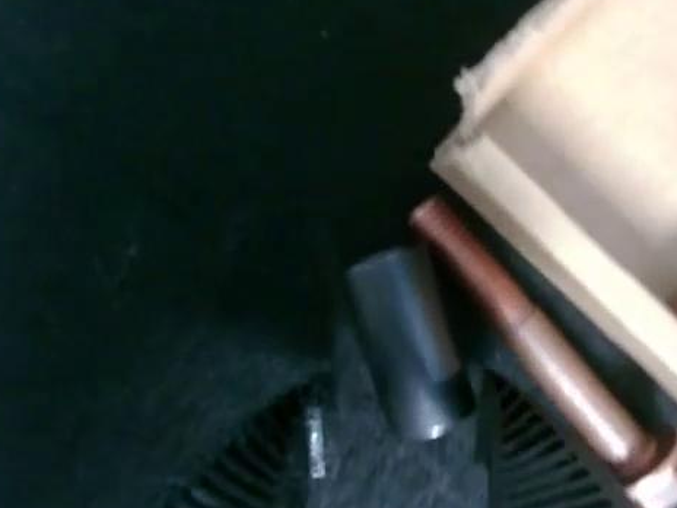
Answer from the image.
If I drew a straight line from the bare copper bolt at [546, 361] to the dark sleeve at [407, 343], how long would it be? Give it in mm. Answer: Approx. 30 millimetres
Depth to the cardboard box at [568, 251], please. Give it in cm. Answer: Approx. 10.2 centimetres
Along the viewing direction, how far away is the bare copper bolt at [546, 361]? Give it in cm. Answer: Approx. 12.6 centimetres
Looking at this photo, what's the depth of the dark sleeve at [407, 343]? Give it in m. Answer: Approx. 0.120 metres
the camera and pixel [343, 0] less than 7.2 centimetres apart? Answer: No
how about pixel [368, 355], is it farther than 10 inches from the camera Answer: No
